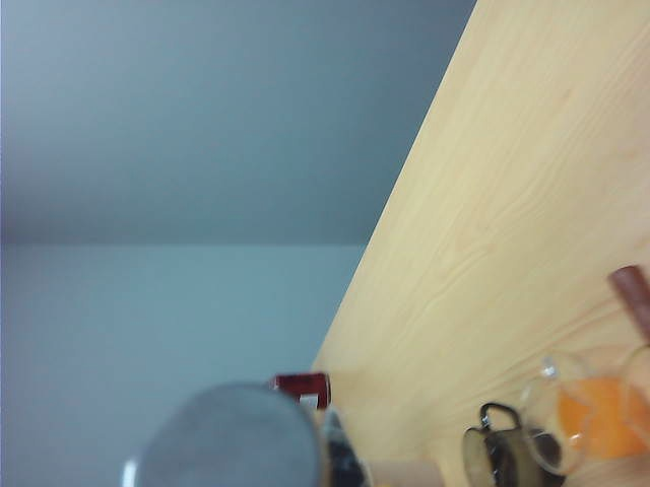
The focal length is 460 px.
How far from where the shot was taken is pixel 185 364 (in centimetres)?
211.1

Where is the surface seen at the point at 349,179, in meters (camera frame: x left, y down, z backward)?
(-0.093, -0.309, -2.259)

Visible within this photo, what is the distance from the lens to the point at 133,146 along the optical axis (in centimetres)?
192.5

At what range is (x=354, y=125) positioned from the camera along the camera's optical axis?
6.489 feet

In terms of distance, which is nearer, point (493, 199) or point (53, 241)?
point (493, 199)

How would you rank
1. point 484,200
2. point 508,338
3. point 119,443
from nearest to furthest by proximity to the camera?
point 508,338
point 484,200
point 119,443

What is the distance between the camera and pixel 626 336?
1.031 feet

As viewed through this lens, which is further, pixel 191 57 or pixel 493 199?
pixel 191 57

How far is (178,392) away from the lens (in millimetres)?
2031

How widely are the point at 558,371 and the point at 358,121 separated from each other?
1.752m

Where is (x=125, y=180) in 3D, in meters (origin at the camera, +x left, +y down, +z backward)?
(0.917, -0.277, -2.071)

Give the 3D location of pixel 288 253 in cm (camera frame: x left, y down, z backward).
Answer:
(23.8, 6.3, -262.0)

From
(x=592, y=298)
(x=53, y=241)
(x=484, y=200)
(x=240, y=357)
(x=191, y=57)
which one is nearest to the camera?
(x=592, y=298)

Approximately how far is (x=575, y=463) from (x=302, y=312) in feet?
6.995

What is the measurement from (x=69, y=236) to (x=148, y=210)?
0.456 meters

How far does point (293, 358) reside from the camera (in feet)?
7.306

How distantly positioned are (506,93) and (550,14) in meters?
0.078

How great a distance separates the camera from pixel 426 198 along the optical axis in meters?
0.617

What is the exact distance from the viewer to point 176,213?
7.513ft

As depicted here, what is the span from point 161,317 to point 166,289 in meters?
0.156

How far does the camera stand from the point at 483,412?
40.4cm

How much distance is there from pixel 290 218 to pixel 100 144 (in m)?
0.957

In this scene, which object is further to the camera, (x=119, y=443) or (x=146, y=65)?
(x=119, y=443)
